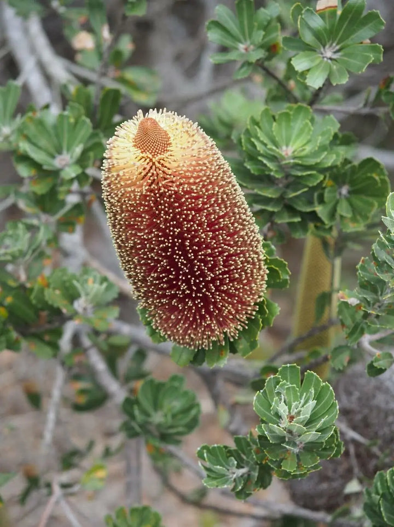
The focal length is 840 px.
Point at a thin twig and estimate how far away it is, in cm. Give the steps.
Pixel: (57, 386)
Edges: (43, 457), (70, 320)
Size in pixels = sqrt((70 - 43)^2 + (457 - 320)^2) = 140 px
Physical size ≈ 11.2 cm
Distance from the camera = focal length * physical size / size in pixels = 840 * 11.2 / 140 = 67.2 cm
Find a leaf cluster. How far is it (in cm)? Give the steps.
Pixel: (297, 422)
Edges: (291, 364), (301, 476)
Size in pixels = sqrt((301 - 291)^2 + (476 - 364)^2) = 112 px
Physical size ≈ 6.1 cm
Distance from the camera = focal length * physical size / size in pixels = 840 * 6.1 / 112 = 45.8 cm
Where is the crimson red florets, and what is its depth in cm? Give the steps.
Pixel: (181, 230)
Edges: (140, 113), (222, 341)
Size in pixels = sqrt((222 - 140)^2 + (341 - 113)^2) = 242 px
Physical size ≈ 12.6 cm
Distance from the camera = focal length * physical size / size in pixels = 840 * 12.6 / 242 = 43.7 cm
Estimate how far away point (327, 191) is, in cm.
53.7
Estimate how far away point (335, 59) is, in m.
0.52
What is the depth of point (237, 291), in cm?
45.8
